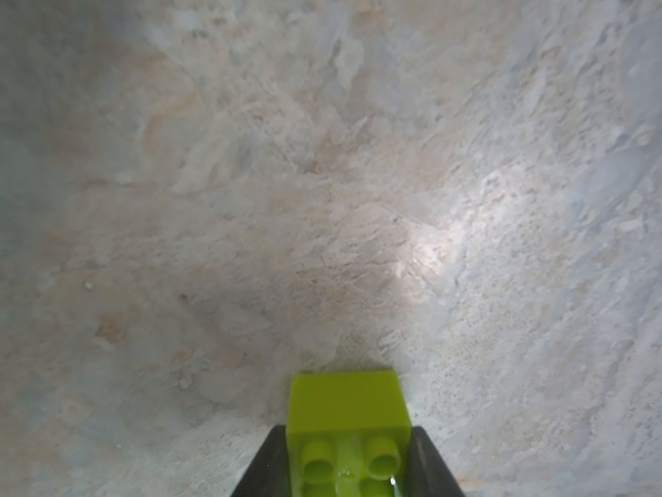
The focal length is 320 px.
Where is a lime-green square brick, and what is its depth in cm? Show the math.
Location: (350, 426)
Opposite edges: (288, 449), (408, 444)
Apparent size = sqrt((408 - 288)^2 + (449 - 444)^2) = 120 px
Actual size ≈ 3.0 cm
Distance = focal length * actual size / apparent size = 320 * 3.0 / 120 = 8.0 cm
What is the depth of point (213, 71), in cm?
6.3
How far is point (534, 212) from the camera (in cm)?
8.1
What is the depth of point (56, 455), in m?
0.093
